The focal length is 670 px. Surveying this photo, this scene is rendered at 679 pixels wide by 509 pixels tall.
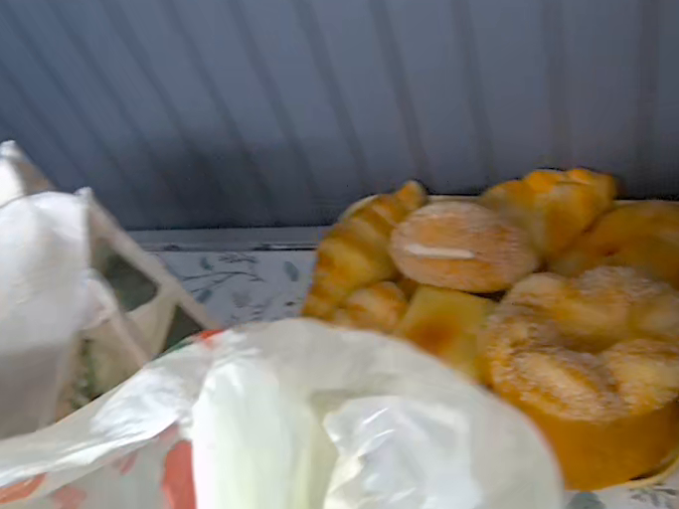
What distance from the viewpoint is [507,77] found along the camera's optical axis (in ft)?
1.776

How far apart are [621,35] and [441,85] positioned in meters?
0.125

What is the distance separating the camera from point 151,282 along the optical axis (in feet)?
1.507

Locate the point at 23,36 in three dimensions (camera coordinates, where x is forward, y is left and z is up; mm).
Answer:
(632, 303, 191)

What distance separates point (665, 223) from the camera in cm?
51.6

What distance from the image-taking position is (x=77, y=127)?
2.337ft

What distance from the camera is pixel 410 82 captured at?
56.4cm

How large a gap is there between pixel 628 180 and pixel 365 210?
20.8cm

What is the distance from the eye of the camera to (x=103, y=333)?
37.9cm

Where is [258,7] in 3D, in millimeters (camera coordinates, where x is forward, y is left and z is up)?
(550, 69, 176)

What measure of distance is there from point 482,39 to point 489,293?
17.0 centimetres

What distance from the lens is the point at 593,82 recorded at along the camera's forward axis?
526 millimetres

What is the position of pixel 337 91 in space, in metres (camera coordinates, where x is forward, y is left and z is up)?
(0.591, 0.008, 0.123)

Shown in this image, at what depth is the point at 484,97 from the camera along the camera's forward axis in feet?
1.836

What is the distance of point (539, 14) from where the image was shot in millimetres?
500
